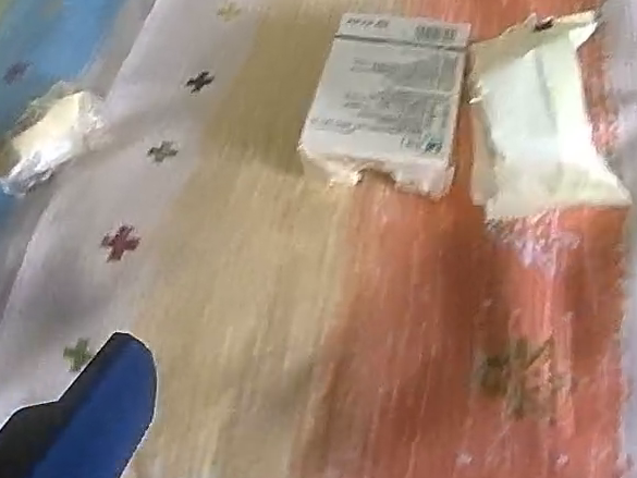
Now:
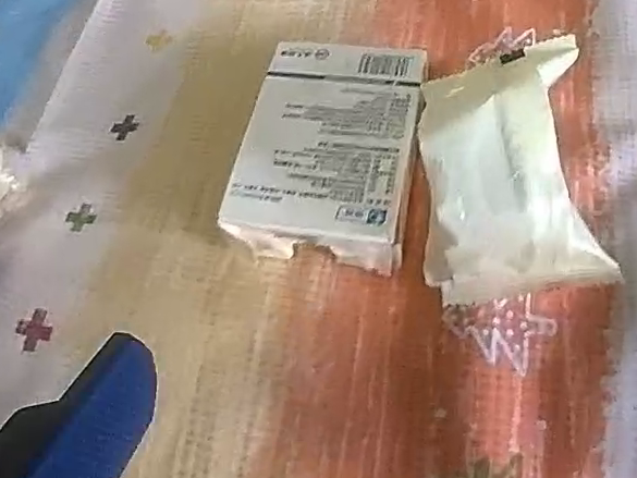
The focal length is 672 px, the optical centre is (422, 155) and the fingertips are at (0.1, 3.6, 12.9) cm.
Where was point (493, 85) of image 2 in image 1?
[531, 43]
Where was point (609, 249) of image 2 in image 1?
[621, 182]
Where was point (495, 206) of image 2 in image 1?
[535, 133]
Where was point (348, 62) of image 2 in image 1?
[405, 30]
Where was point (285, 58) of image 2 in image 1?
[351, 25]
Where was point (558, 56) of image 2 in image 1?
[581, 26]
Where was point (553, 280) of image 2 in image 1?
[576, 203]
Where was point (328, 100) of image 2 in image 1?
[390, 58]
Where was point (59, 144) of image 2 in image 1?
[138, 93]
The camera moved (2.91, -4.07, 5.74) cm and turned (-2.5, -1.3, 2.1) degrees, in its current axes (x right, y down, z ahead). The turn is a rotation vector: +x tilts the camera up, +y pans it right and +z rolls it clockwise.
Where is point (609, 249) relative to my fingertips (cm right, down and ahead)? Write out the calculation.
In image 1: (621, 182)
Lens distortion: small
Corrected for the turn = (621, 182) rotated by (2.5, 1.3, -2.1) degrees = (638, 145)
Disparity in y = 145 - 249 = -104 px
Pixels from centre = 145 - 155 = -10 px
Depth = (focal length * move down - pixels from centre * move ahead) / disparity = (672 * (-4.07) - (-10) * 5.74) / (-104) = (-2735.04 - (-57.4)) / (-104) = -2677.64 / (-104) = 25.7 cm
Right of the camera ~ 7.4 cm
Down from the camera ~ 3.8 cm
Offset = (right, down, depth) - fingertips = (7.4, 3.8, 25.7) - (0.1, 3.6, 12.9) = (7.3, 0.2, 12.8) cm
Between the fingers? no
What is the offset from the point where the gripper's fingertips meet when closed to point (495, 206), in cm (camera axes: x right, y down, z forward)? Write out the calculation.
In image 1: (535, 133)
Lens distortion: small
Corrected for the turn = (535, 133) rotated by (2.5, 1.3, -2.1) degrees = (550, 99)
Disparity in y = 99 - 206 = -107 px
Pixels from centre = 99 - 155 = -56 px
Depth = (focal length * move down - pixels from centre * move ahead) / disparity = (672 * (-4.07) - (-56) * 5.74) / (-107) = (-2735.04 - (-321.44)) / (-107) = -2413.6 / (-107) = 22.6 cm
Right of the camera = (x - centre x) * depth / focal length = (495 - 422) * 22.6 / 672 = 2.5 cm
Down from the camera = (y - centre y) * depth / focal length = (206 - 155) * 22.6 / 672 = 1.7 cm
Offset = (right, down, depth) - fingertips = (2.5, 1.7, 22.6) - (0.1, 3.6, 12.9) = (2.4, -1.9, 9.7) cm
Between the fingers? no
